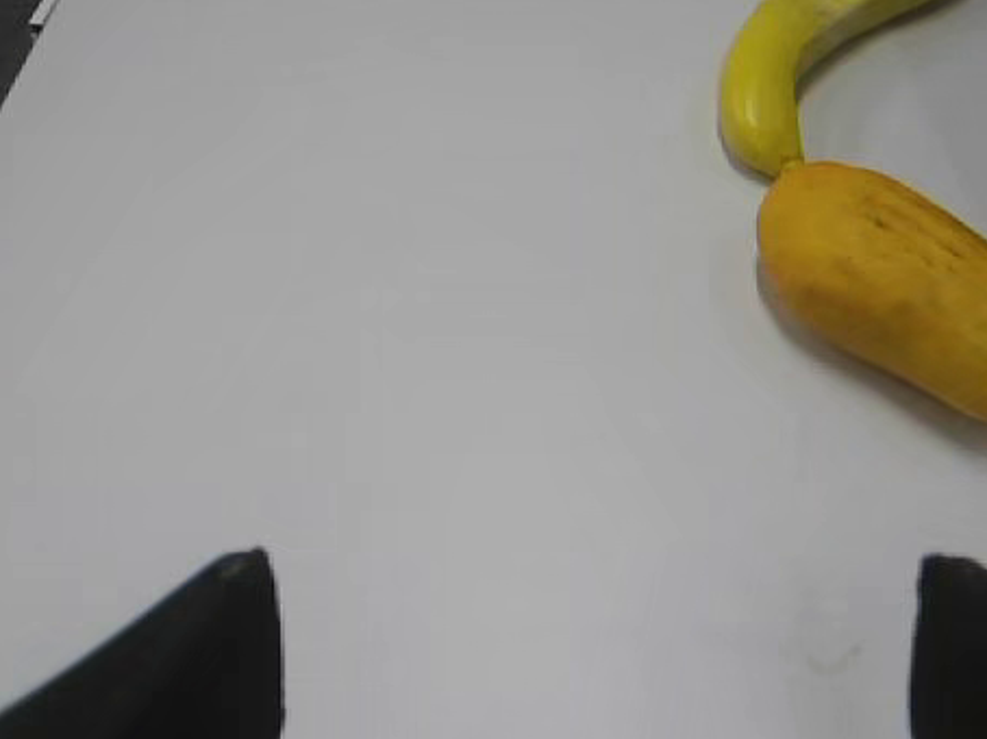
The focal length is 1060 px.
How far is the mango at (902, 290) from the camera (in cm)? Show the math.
Actual size ≈ 5.8 cm
Edges: (866, 359), (945, 211)
Size in the image = sqrt((945 - 866)^2 + (359 - 211)^2) = 168 px
Depth = focal length * actual size / size in the image = 1060 * 5.8 / 168 = 36.6 cm
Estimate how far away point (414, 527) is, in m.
0.36
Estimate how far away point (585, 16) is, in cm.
53.9
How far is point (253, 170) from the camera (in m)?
0.48
